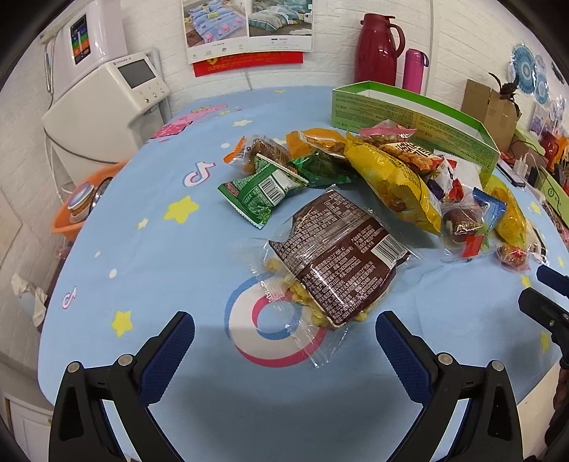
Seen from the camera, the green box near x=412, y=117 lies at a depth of 23cm.
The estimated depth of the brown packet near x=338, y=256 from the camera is 14cm.
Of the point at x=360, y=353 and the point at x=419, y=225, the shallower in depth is the point at x=360, y=353.
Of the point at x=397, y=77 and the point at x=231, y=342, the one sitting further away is the point at x=397, y=77.
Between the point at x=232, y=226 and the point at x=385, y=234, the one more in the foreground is the point at x=385, y=234.
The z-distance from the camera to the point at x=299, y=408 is 11cm.
